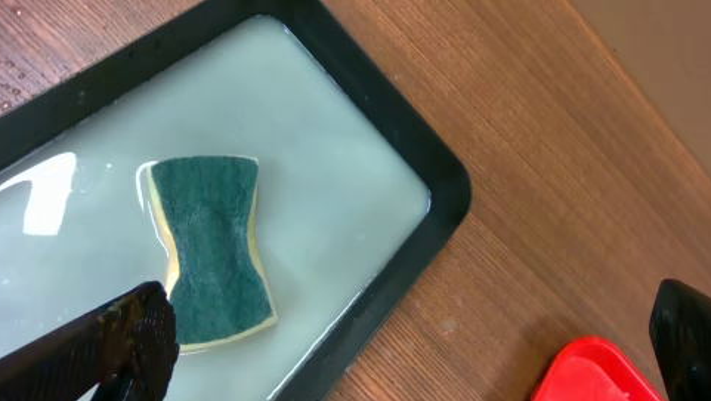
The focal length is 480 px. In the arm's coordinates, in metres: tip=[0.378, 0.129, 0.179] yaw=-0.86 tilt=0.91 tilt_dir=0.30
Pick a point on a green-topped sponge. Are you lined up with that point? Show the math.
Green-topped sponge: pixel (203, 187)
Going straight down, the gripper lands at: (257, 309)
Gap right in the picture ≈ -0.033 m
Gap up in the picture ≈ 0.055 m
Picture right, in the arm's axes = (cos(yaw), sin(yaw)) = (cos(-0.86), sin(-0.86)) = (0.652, -0.758)
Picture up, in the arm's axes = (-sin(yaw), cos(yaw)) = (0.758, 0.652)
Move = gap right * picture right + gap up * picture up = -0.033 * (0.652, -0.758) + 0.055 * (0.758, 0.652) = (0.020, 0.061) m
Target = tip + move = (0.378, 0.129) + (0.020, 0.061) = (0.398, 0.190) m
Length of the move = sqrt(0.020^2 + 0.061^2) = 0.064 m
Lined up (within 0.02 m)? 0.064 >= 0.02, so no
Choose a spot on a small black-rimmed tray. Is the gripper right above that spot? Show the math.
Small black-rimmed tray: pixel (250, 82)
Going straight down, the gripper lands at: (257, 309)
Gap right in the picture ≈ -0.014 m
Gap up in the picture ≈ 0.129 m
Picture right, in the arm's axes = (cos(yaw), sin(yaw)) = (cos(-0.86), sin(-0.86)) = (0.652, -0.758)
Picture up, in the arm's axes = (-sin(yaw), cos(yaw)) = (0.758, 0.652)
Move = gap right * picture right + gap up * picture up = -0.014 * (0.652, -0.758) + 0.129 * (0.758, 0.652) = (0.089, 0.095) m
Target = tip + move = (0.378, 0.129) + (0.089, 0.095) = (0.467, 0.224) m
Length of the move = sqrt(0.089^2 + 0.095^2) = 0.130 m
Lined up (within 0.02 m)? 0.130 >= 0.02, so no
